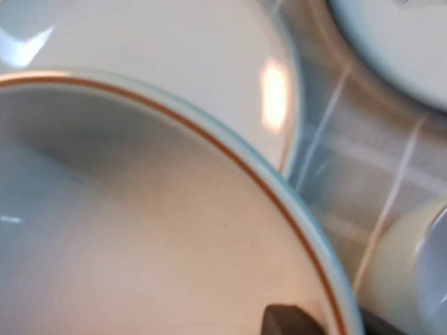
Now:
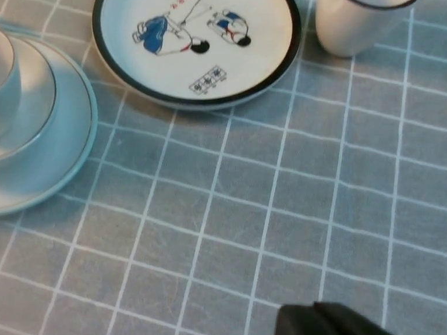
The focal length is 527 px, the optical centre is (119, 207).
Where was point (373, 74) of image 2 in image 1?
out of view
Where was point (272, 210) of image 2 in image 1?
out of view
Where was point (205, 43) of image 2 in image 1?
out of view
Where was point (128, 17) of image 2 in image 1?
out of view
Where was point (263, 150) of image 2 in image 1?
out of view
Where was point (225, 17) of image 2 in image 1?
out of view
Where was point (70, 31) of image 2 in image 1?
out of view
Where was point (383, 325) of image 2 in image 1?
out of view
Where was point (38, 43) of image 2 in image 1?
out of view
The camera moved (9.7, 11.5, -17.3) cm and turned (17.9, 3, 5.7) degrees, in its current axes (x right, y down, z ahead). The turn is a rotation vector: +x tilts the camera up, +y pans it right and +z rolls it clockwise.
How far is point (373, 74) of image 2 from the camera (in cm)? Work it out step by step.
Same point in image 1: out of view, so can't triangulate
Depth ≈ 48.7 cm
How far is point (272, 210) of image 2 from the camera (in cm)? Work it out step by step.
Same point in image 1: out of view, so can't triangulate
Depth ≈ 43.4 cm
